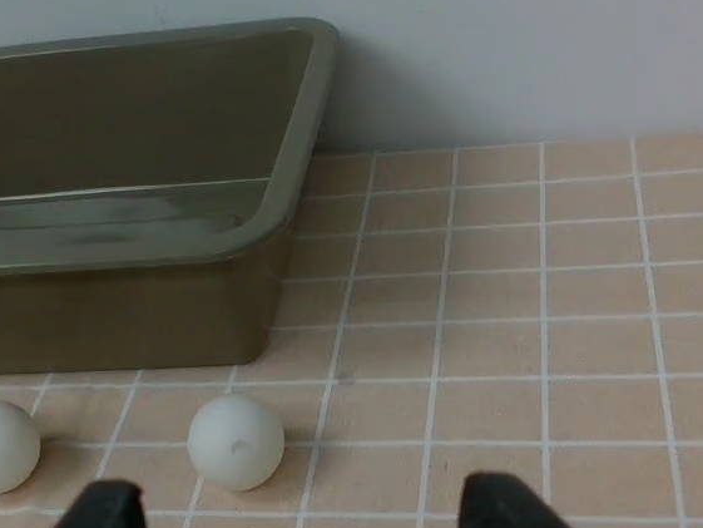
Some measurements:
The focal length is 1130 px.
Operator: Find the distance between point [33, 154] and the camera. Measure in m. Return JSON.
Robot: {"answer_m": 0.687}
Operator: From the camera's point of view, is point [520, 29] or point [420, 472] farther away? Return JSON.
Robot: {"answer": "point [520, 29]"}
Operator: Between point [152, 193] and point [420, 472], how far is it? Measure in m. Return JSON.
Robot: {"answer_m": 0.290}
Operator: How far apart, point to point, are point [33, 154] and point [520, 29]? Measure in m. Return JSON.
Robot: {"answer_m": 0.299}
